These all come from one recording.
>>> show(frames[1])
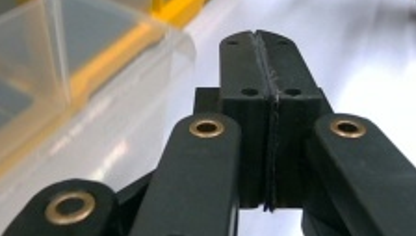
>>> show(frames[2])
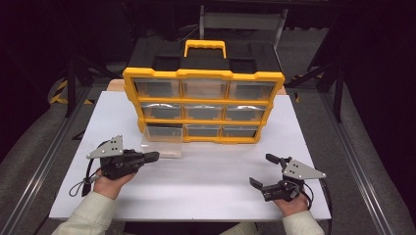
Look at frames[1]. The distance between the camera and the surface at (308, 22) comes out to 40.4 centimeters.
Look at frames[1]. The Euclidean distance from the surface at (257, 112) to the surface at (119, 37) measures 13.0 centimeters.
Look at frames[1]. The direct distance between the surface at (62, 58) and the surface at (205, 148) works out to 17.2 centimeters.
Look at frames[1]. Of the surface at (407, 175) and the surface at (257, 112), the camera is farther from the surface at (257, 112).
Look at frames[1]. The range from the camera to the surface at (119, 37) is 19.8 centimeters.
